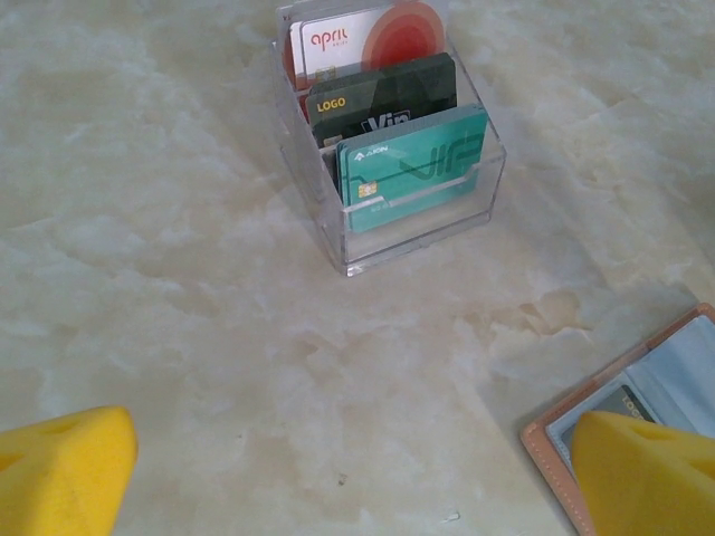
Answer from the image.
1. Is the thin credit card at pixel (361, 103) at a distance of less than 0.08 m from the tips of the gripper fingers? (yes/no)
no
